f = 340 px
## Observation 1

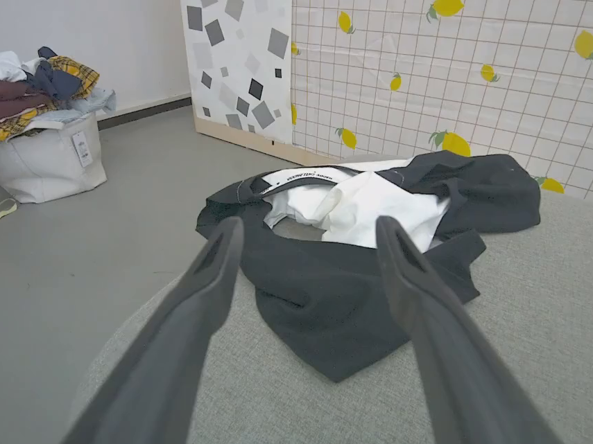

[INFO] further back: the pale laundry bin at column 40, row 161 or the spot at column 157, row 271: the pale laundry bin at column 40, row 161
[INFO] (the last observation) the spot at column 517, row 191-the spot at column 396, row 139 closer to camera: the spot at column 517, row 191
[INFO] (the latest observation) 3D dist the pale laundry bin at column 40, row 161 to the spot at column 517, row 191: 1301mm
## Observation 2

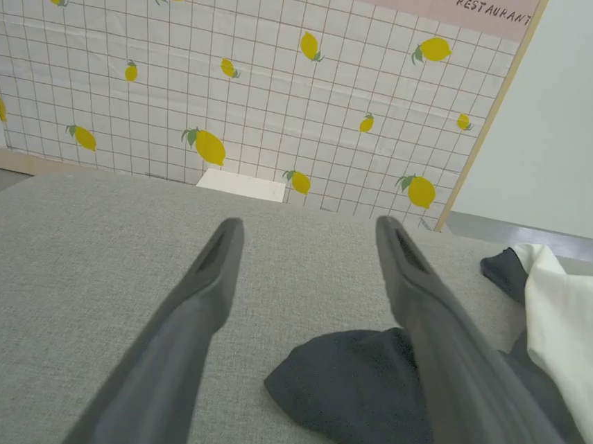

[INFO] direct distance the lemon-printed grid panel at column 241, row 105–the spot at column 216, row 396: 761mm
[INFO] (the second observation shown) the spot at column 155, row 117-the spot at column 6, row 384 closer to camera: the spot at column 6, row 384
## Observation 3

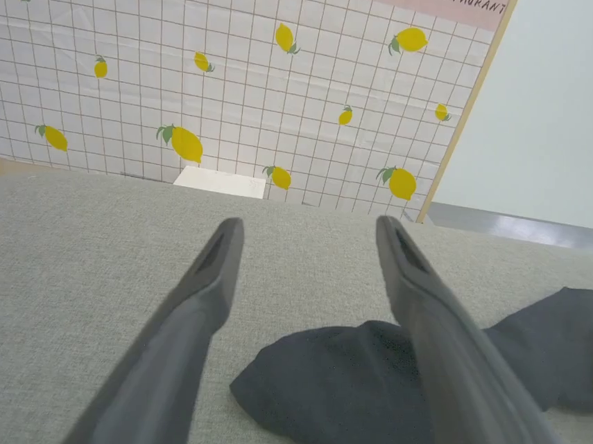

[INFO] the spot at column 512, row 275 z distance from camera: 377mm
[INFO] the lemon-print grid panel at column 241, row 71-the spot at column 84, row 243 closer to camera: the spot at column 84, row 243
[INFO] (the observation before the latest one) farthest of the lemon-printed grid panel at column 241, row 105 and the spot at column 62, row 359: the lemon-printed grid panel at column 241, row 105
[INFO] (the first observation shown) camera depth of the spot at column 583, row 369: 231mm
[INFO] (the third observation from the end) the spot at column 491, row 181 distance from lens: 357mm
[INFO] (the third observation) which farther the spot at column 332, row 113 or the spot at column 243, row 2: the spot at column 332, row 113
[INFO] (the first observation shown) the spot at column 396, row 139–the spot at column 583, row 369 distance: 919mm
